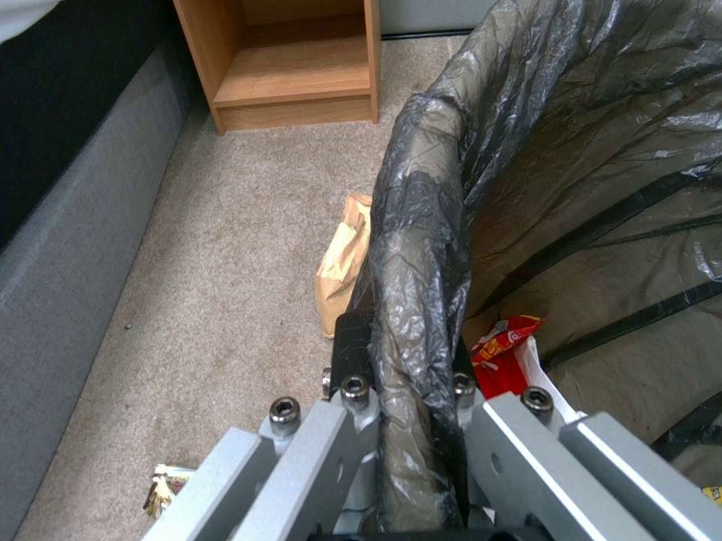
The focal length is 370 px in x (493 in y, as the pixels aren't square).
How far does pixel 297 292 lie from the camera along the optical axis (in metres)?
0.635

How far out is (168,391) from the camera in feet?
1.844

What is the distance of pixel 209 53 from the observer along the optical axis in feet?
2.816

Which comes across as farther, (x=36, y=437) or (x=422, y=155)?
(x=36, y=437)

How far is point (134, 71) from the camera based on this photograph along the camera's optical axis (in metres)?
0.705

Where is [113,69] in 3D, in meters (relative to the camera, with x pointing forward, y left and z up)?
(0.650, 0.438, 0.266)

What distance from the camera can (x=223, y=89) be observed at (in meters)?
0.891

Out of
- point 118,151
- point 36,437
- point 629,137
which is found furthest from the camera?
point 118,151

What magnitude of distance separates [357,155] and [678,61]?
25.77 inches

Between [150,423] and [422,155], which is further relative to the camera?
[150,423]

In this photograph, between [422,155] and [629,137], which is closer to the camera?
[422,155]

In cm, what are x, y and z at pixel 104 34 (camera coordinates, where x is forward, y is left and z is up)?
(62.3, 43.6, 29.8)

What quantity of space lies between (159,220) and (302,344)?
0.404 meters

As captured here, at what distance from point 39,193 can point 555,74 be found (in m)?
0.651

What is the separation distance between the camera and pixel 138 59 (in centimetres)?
71.1

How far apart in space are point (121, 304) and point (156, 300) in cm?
6.5

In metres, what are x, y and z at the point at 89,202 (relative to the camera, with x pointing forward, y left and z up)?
(0.594, 0.440, 0.082)

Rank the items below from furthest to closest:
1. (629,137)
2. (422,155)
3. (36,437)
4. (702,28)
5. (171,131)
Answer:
(171,131), (36,437), (629,137), (702,28), (422,155)

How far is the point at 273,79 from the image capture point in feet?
2.923

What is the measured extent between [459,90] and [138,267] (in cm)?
71.7

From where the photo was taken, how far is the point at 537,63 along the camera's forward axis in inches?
6.55

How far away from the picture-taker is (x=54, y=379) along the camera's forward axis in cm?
52.5

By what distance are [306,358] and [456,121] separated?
1.518ft
